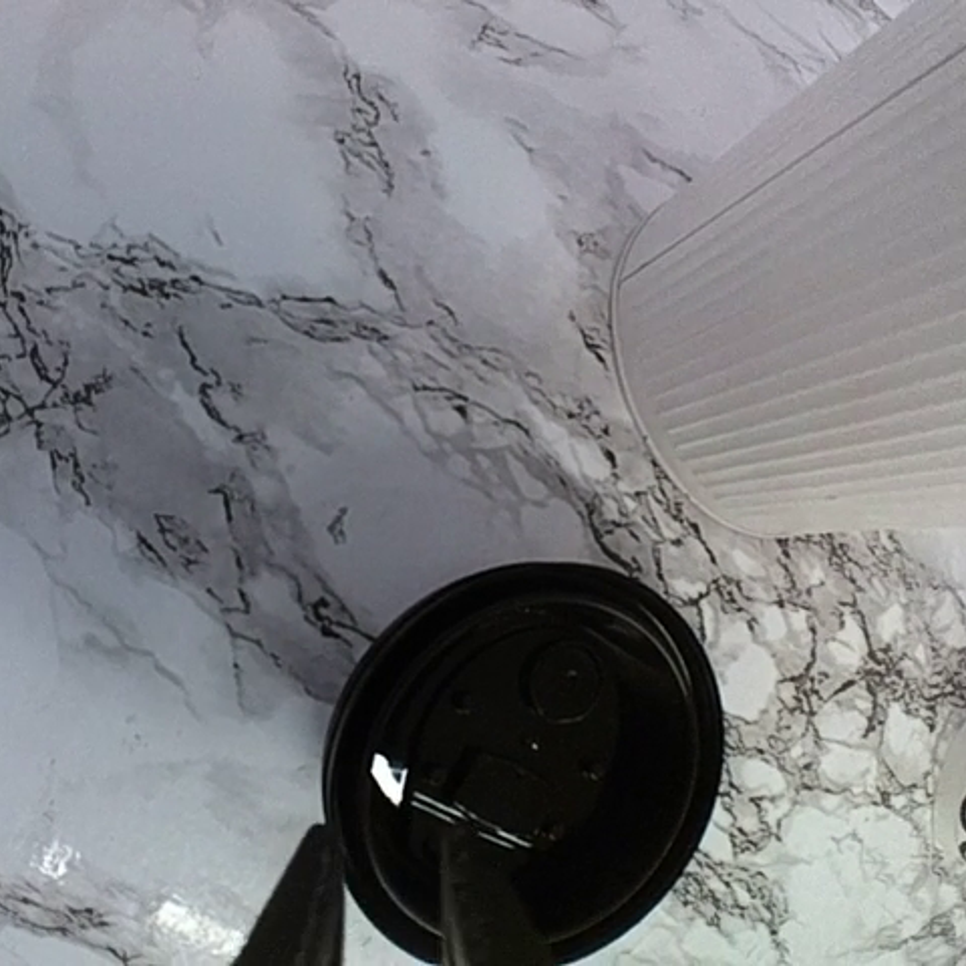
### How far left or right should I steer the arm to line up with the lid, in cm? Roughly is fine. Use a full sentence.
To be in line with the lid, the fingertips should slide 3 cm right.

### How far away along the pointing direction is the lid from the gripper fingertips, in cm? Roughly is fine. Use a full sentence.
Looking down the gripper's axis, the fingertips are behind the lid by 4 cm.

